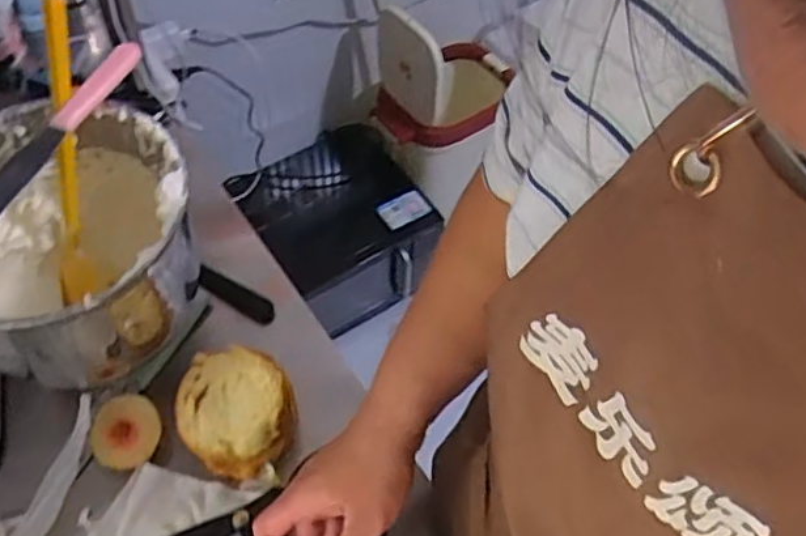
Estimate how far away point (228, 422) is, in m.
0.641
